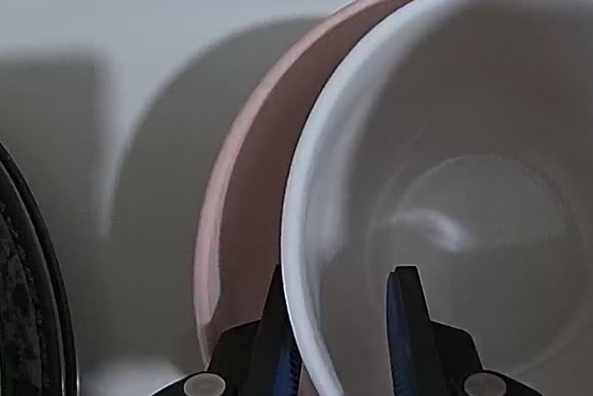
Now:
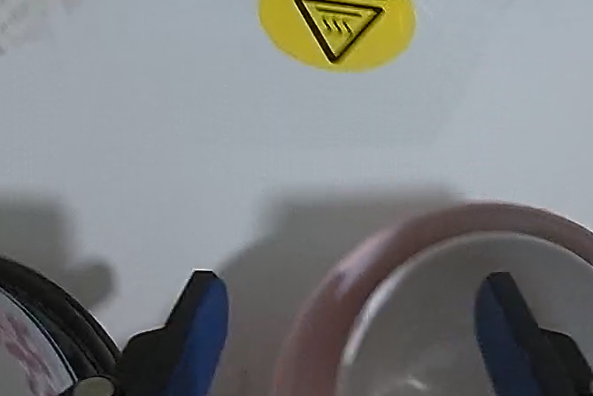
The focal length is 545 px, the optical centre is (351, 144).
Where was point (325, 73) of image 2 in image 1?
out of view
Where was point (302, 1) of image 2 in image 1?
out of view
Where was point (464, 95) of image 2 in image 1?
out of view
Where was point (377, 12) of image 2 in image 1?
out of view
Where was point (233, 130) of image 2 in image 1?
out of view
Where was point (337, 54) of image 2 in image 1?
out of view
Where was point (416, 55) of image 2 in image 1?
out of view
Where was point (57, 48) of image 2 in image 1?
out of view
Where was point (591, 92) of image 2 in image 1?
out of view
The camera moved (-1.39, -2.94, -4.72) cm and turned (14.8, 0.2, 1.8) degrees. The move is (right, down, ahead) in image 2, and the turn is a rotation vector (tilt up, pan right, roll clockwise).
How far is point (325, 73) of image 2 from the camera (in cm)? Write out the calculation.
Match in image 1: out of view, so can't triangulate
Estimated depth: about 30.8 cm
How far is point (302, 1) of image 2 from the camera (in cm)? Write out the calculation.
Match in image 1: out of view, so can't triangulate
Estimated depth: about 33.4 cm
